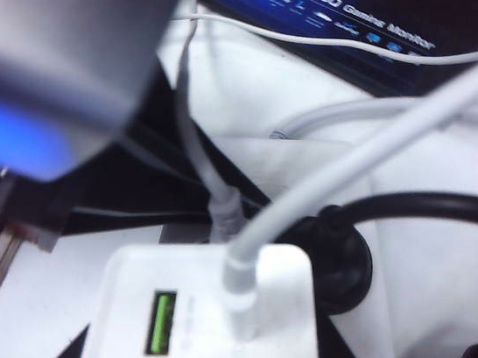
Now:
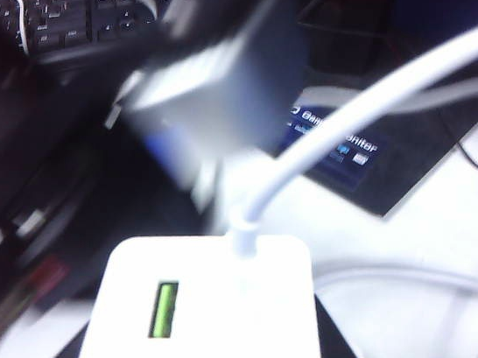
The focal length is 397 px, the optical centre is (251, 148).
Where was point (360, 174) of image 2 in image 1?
[413, 78]
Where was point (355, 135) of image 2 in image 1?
[409, 30]
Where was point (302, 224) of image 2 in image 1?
[344, 134]
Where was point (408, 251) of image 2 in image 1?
[470, 161]
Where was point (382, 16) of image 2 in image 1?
out of view
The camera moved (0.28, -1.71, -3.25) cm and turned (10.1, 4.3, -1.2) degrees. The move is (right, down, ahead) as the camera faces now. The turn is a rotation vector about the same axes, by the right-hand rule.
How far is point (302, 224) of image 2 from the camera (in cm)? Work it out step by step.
Match in image 1: (344, 134)
Lens distortion: small
With the camera's turn undone = (344, 134) rotated by (-10.1, -4.3, 1.2) degrees = (313, 206)
Shift in y = 206 - 224 = -18 px
Pixels from centre = 206 - 148 = 58 px
Depth = (focal length · move down - pixels from centre · move ahead) / shift = (397 · (-1.71) - 58 · (-3.25)) / (-18) = (-678.87 - (-188.5)) / (-18) = -490.37 / (-18) = 27.2 cm
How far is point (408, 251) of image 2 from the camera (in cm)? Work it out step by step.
Match in image 1: (470, 161)
Lens distortion: small
With the camera's turn undone = (470, 161) rotated by (-10.1, -4.3, 1.2) degrees = (436, 235)
Shift in x = 436 - 408 = 28 px
Pixels from centre = 436 - 251 = 185 px
Depth = (focal length · move right - pixels from centre · move ahead) / shift = (397 · 0.28 - 185 · (-3.25)) / 28 = (111.16 - (-601.25)) / 28 = 712.41 / 28 = 25.4 cm
